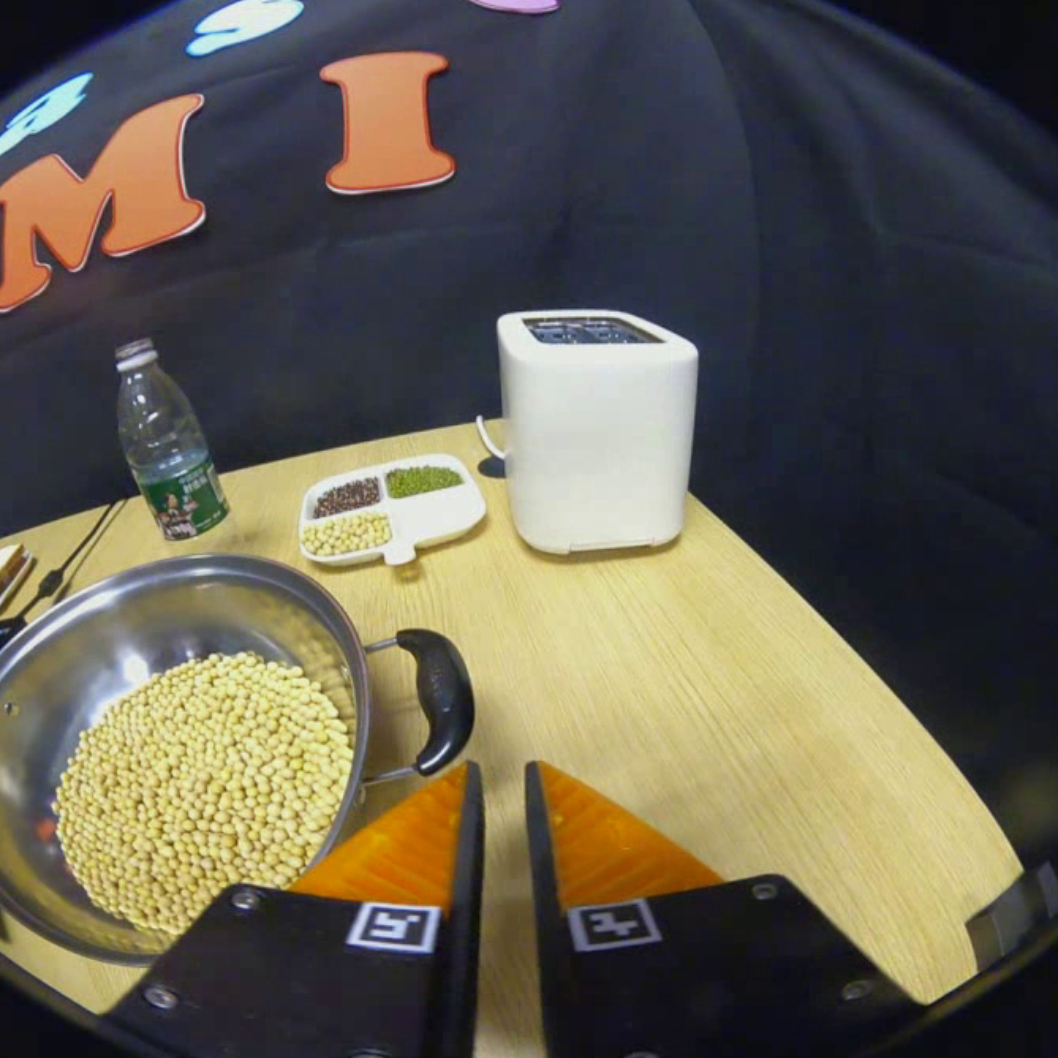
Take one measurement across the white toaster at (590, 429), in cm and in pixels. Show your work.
Actual size ~ 12.1 cm
Edge pixels: (505, 434), (692, 424)
Size in pixels = sqrt((692 - 505)**2 + (434 - 424)**2) = 187 px
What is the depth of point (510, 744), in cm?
23.2
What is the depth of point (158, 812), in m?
0.174
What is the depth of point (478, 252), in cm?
54.4
